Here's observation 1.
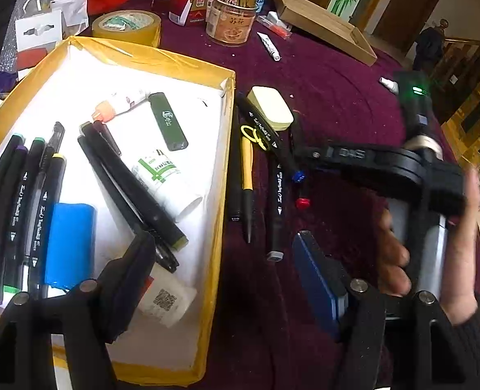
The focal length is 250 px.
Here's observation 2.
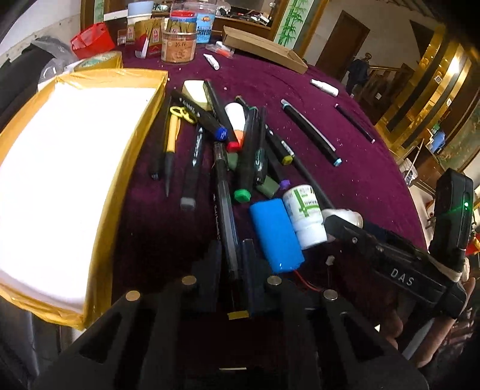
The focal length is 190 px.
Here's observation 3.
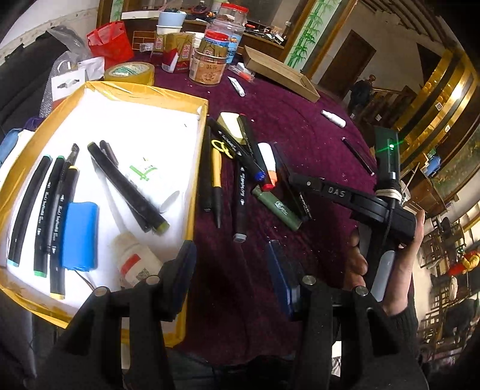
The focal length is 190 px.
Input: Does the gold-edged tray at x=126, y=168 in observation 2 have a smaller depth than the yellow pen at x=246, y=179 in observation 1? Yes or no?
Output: Yes.
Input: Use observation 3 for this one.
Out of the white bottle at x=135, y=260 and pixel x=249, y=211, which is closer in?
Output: The white bottle at x=135, y=260.
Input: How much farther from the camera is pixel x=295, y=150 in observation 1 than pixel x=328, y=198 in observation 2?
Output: 5.9 cm.
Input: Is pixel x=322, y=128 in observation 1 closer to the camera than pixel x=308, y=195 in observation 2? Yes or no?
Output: No.
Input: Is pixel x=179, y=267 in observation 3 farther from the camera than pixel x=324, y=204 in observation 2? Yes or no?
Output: No.
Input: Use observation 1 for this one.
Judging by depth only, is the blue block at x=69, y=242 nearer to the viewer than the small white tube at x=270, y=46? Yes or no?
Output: Yes.
